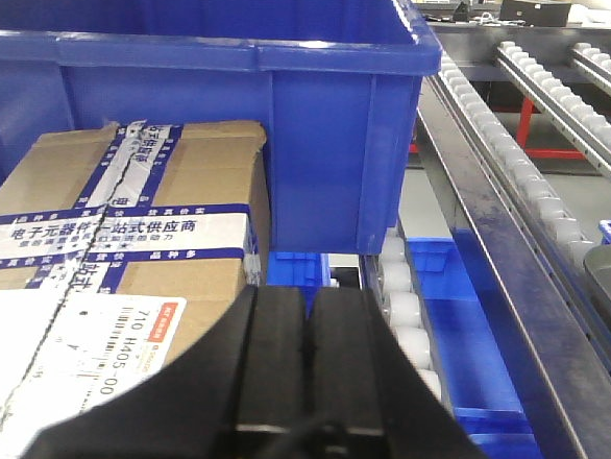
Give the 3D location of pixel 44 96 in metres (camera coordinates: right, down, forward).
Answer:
(-0.161, -0.082, 0.314)

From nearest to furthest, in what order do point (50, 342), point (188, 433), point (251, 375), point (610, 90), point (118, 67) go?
point (188, 433) < point (251, 375) < point (50, 342) < point (118, 67) < point (610, 90)

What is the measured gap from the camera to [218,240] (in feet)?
0.816

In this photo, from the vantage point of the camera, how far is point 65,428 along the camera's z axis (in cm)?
6.3

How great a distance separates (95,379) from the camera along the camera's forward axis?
0.207 metres

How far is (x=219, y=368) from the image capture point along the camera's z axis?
0.276 ft

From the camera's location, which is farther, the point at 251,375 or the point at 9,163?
the point at 9,163

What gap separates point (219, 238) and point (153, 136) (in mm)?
114

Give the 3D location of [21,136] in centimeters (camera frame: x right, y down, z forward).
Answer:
(-18.4, -6.1, 33.0)

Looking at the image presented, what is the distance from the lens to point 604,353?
32.4 cm

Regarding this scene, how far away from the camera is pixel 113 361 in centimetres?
21.7

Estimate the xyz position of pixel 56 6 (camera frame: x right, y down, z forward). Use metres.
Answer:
(-0.226, -0.203, 0.460)

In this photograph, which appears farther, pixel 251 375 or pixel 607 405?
pixel 607 405

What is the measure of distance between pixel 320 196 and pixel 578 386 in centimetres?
19.6

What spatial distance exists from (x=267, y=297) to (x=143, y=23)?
71.9cm

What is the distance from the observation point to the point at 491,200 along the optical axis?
0.485 m

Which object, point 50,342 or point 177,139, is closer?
point 50,342

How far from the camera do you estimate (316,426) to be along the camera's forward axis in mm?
76

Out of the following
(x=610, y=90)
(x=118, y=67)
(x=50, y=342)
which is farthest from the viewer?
(x=610, y=90)

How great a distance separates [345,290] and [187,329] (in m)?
0.121

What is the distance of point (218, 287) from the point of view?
223 millimetres

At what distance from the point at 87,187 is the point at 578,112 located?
30.71 inches

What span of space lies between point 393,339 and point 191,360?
1.51 inches
